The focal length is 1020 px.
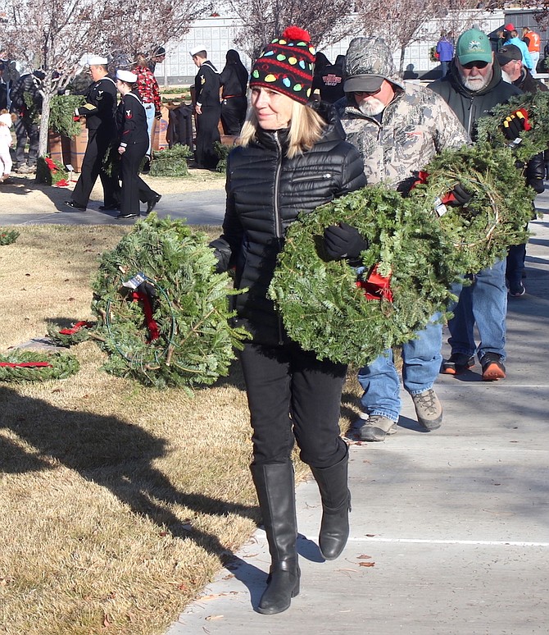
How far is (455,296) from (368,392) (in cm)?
206

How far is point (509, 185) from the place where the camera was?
5.34 meters

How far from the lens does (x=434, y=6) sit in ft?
138

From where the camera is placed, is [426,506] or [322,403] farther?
[426,506]

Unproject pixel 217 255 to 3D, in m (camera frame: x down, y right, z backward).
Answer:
(-0.25, -0.23, -4.09)

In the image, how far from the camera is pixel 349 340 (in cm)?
373

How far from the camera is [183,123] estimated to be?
23656 mm

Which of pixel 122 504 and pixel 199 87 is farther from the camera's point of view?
pixel 199 87

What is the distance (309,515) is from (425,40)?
41.5 meters

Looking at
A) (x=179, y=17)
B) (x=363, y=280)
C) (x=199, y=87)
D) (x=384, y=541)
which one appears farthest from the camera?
(x=179, y=17)

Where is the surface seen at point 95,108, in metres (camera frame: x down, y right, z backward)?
(-3.05, -2.62, -14.93)

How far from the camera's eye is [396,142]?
221 inches

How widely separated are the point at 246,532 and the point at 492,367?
9.44 feet

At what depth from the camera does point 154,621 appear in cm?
378

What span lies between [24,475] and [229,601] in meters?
1.91

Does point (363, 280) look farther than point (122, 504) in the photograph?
No

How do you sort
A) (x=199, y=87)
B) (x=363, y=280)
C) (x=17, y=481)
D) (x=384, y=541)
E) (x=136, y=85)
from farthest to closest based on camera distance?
(x=199, y=87) → (x=136, y=85) → (x=17, y=481) → (x=384, y=541) → (x=363, y=280)

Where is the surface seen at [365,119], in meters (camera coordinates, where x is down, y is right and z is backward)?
(-1.09, 0.50, -5.61)

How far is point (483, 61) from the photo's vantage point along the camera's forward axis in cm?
659

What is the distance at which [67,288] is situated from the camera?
10273mm

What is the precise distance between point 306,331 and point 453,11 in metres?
42.1

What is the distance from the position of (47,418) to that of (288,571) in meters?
2.94

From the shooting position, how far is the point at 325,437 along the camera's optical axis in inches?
161
